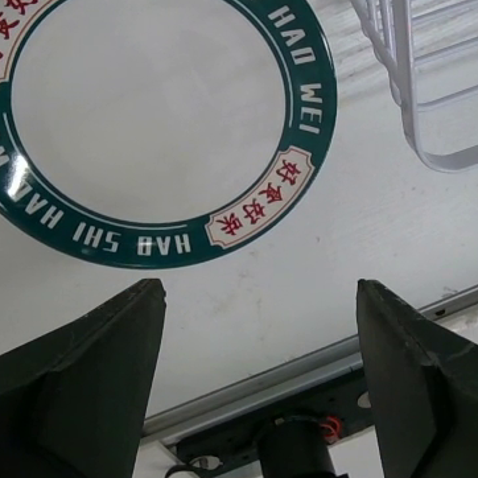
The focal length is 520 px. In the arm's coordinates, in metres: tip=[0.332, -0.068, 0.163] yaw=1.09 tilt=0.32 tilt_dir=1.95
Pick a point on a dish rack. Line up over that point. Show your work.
Dish rack: pixel (398, 21)
Where the gripper would land: (204, 100)
Gap right in the picture ≈ 0.049 m
Gap up in the picture ≈ 0.063 m
Picture right, in the arm's axes = (cos(yaw), sin(yaw)) = (cos(1.09), sin(1.09)) = (0.462, 0.887)
Picture up, in the arm's axes = (-sin(yaw), cos(yaw)) = (-0.887, 0.462)
Move = gap right · picture right + gap up · picture up = 0.049 · (0.462, 0.887) + 0.063 · (-0.887, 0.462) = (-0.033, 0.073) m
Goal = tip + move = (0.332, -0.068) + (-0.033, 0.073) = (0.299, 0.005) m
Length of the move = √((-0.033)² + 0.073²) = 0.080 m
Lined up before the move (within 0.02 m)? 0.080 ≥ 0.02, so no
